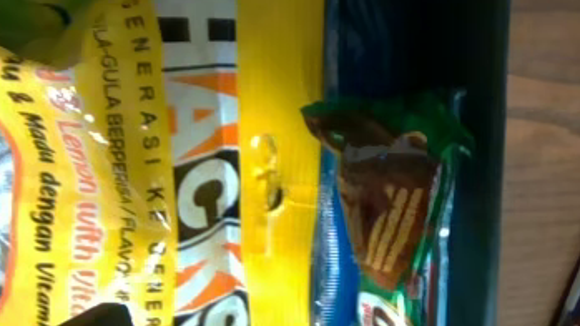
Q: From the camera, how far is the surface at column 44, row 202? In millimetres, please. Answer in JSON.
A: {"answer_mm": 124}
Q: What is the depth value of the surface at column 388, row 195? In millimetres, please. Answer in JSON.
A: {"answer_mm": 116}
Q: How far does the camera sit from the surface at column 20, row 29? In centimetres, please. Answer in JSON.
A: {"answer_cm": 15.4}
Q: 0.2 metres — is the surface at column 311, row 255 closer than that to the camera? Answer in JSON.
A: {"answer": true}
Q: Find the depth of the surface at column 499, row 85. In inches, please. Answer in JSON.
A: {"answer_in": 4.1}
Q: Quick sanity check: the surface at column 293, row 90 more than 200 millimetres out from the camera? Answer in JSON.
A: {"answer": false}
